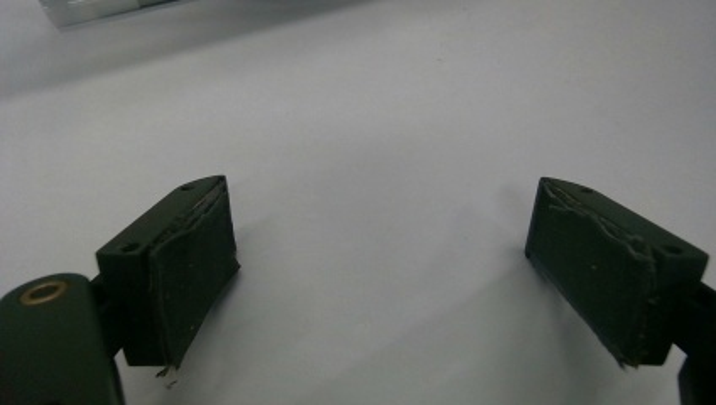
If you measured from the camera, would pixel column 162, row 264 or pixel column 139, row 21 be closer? Pixel column 162, row 264.
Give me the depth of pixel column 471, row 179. 11.9 centimeters.
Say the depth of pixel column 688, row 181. 12.1 centimeters.
